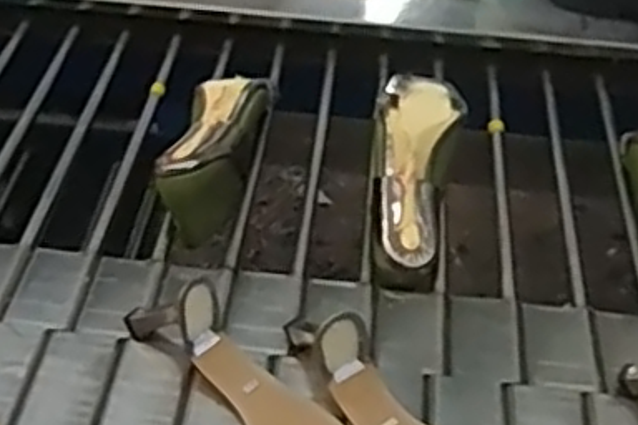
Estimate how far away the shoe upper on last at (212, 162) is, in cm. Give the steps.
Edge pixels: (239, 76), (184, 248)
Real size ≈ 17.7 cm
Size in pixels = √((239 − 184)² + (248 − 76)²) = 181 px
Focal length ≈ 940 px
Distance from the camera = focal length × real size / size in pixels = 940 × 17.7 / 181 = 91.9 cm
